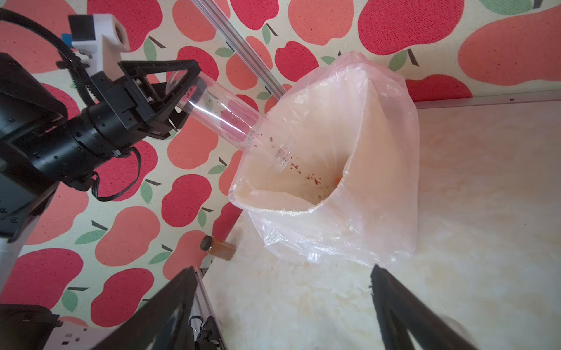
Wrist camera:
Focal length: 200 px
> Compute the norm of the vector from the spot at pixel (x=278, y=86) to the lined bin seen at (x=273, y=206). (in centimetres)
66.4 cm.
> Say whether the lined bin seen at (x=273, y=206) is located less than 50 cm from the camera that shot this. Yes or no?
Yes.
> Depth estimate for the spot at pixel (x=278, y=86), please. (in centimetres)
79.5 cm.
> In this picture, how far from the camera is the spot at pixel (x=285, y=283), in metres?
0.477 m.
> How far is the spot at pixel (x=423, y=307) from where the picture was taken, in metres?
0.071 m.
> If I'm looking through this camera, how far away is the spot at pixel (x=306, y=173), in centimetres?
40.1 cm.
